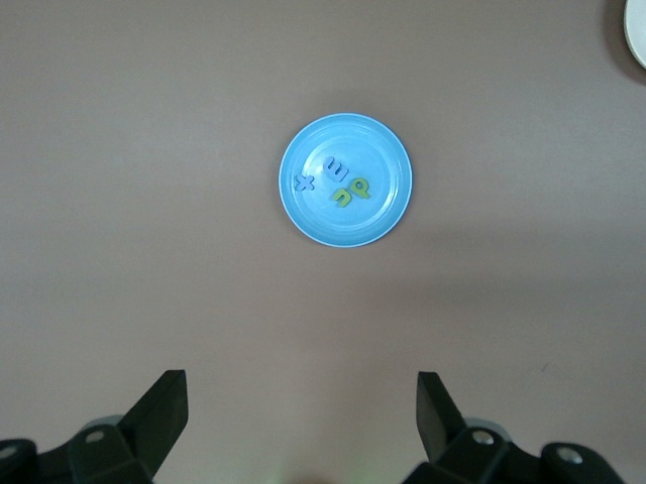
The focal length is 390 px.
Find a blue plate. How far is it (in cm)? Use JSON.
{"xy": [346, 173], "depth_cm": 60.2}
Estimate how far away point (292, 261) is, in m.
0.634
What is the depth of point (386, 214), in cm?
60.2
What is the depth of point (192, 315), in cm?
65.5
